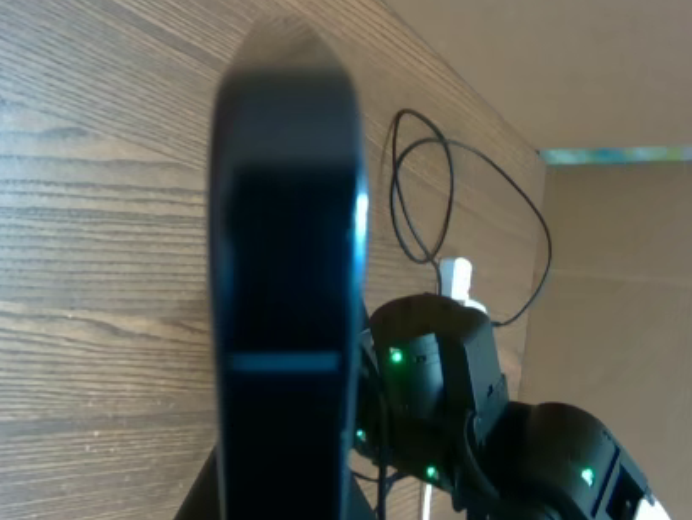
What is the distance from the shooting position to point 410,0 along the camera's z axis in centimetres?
62.7

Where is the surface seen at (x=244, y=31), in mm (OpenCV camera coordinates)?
(-87, -193, 458)

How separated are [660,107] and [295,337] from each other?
940 mm

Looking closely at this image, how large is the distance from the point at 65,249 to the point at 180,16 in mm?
196

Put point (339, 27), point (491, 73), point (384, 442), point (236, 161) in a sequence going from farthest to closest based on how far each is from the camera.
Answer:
point (491, 73)
point (339, 27)
point (384, 442)
point (236, 161)

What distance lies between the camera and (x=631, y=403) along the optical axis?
0.994 meters

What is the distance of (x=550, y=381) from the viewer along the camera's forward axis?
1074 millimetres

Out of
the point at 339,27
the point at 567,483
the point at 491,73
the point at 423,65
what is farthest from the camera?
the point at 491,73

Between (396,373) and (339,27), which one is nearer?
(396,373)

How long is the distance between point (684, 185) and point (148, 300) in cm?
95.8

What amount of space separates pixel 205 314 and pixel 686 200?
0.899 meters

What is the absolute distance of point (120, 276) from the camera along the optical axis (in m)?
0.376

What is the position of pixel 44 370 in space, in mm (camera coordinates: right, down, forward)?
(-194, 71, 335)

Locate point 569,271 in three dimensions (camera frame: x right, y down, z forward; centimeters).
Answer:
(41.7, 2.3, 108.5)

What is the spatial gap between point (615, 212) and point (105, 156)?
0.953m

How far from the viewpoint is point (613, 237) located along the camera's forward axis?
1.052m

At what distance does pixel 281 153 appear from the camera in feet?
0.154

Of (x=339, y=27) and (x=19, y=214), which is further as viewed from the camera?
(x=339, y=27)

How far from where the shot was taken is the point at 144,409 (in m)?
0.400

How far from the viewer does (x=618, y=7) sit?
0.616 m

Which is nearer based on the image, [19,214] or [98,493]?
[19,214]

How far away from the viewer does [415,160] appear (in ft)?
2.319

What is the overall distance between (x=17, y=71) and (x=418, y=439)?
0.332 meters
